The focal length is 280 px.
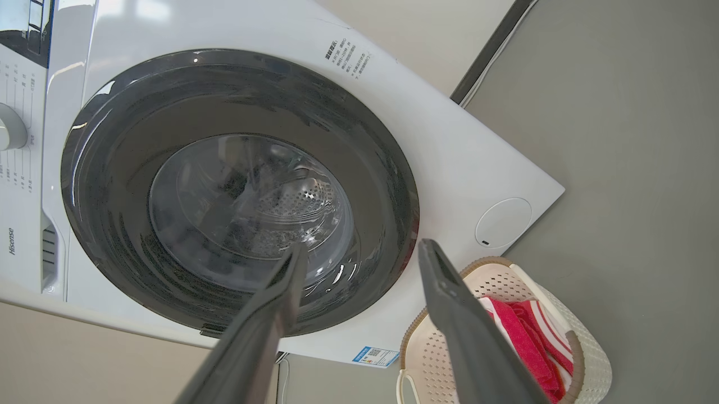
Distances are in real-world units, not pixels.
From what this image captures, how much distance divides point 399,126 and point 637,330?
1.397ft

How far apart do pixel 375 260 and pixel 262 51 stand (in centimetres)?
34.6

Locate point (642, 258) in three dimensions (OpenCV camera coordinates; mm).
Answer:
(402, 47, 383)

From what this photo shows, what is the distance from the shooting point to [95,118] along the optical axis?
0.318 m

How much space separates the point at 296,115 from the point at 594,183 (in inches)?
20.18

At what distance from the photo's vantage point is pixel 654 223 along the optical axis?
0.384 metres

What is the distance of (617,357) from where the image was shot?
366mm

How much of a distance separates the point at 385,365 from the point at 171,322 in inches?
19.99

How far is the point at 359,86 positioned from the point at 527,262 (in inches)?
17.71

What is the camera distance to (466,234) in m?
0.525

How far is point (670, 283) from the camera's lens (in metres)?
0.345

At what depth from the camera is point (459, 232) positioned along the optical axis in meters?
0.522

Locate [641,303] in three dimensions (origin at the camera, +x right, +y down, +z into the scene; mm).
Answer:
(383, 106, 366)

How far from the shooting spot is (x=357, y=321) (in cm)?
61.9

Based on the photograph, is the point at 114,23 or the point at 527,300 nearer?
the point at 114,23

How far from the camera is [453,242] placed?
1.743 feet

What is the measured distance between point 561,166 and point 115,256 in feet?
2.649

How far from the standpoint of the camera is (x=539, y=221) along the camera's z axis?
0.550 meters

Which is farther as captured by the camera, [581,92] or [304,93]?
[581,92]

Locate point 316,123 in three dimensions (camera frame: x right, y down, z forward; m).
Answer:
(-0.056, -0.130, 0.356)
